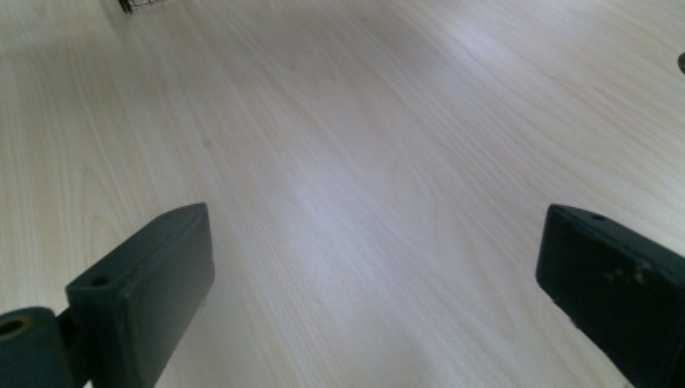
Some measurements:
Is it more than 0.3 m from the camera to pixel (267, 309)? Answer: No.
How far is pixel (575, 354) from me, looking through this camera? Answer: Roughly 0.171 m.
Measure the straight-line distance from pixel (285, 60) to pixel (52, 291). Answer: Roughly 0.221 m.
